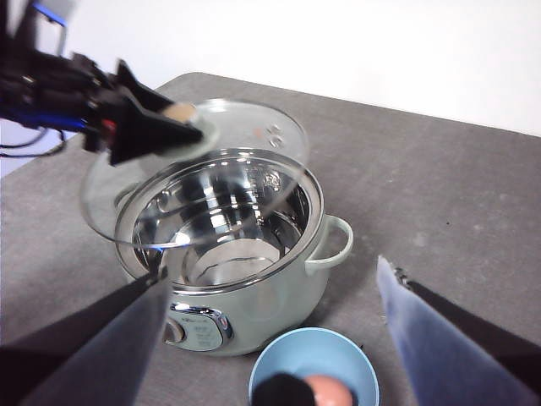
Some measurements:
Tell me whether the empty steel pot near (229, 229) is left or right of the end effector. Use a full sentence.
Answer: The empty steel pot near (229, 229) is positioned to the gripper's left.
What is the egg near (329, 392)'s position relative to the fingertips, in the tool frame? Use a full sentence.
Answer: The displacement from the fingertips to the egg near (329, 392) in the end-effector frame is 5.0cm to the right, 23.1cm down and 16.1cm forward.
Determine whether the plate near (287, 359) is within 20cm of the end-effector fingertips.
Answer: Nope
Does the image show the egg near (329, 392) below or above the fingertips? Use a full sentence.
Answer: The egg near (329, 392) appears below the fingertips in the image.
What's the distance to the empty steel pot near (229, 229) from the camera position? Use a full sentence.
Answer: In this image, the depth of the empty steel pot near (229, 229) is roughly 54.6cm.
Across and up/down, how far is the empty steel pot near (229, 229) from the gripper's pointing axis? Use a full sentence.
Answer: Aligning the claw with the empty steel pot near (229, 229) in the tool frame takes 6.8cm to the left and 16.2cm down.
